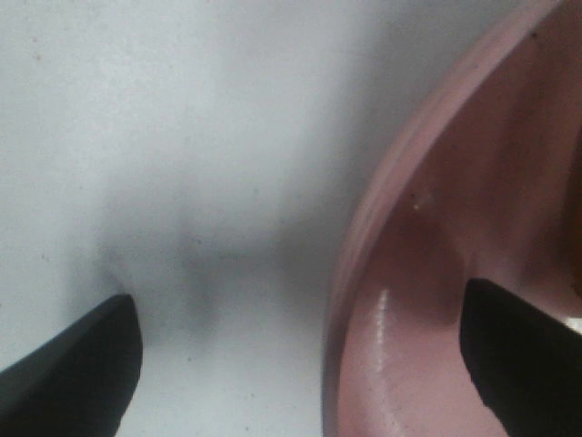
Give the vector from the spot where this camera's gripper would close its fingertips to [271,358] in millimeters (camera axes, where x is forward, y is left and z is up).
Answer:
(7, 6, -12)

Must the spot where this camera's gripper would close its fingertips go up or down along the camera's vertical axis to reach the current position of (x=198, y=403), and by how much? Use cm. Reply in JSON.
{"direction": "down", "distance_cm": 2.6}

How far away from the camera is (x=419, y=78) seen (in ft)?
0.347

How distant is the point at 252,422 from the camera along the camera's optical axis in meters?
0.134

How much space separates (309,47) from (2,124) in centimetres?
7.0

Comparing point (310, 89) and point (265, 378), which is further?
point (265, 378)

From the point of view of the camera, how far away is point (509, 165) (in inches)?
4.31

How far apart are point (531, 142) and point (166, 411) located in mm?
120

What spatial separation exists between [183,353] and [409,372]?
0.062 m

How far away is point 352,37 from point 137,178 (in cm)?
5.9

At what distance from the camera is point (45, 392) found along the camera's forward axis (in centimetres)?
7.9

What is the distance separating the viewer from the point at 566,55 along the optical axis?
0.333 ft

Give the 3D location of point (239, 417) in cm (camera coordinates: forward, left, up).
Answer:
(13.3, 1.5, -6.2)

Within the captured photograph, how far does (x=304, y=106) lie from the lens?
105 millimetres

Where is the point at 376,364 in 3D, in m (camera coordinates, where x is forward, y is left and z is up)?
(0.122, -0.023, -0.043)

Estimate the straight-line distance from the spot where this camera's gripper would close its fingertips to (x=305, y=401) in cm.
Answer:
3.0

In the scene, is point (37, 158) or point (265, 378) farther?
point (265, 378)

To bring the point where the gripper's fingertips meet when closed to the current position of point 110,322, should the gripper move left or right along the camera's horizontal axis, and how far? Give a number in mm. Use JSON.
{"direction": "left", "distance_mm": 42}

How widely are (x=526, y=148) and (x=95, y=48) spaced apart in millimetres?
100

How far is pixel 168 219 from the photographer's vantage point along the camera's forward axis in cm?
11.1

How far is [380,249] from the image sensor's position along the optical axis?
0.369ft

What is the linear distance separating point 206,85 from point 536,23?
73mm

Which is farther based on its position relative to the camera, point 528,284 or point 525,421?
point 528,284

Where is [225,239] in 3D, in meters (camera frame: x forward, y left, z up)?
(0.114, 0.016, -0.009)

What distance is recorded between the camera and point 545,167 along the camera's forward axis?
0.111 metres
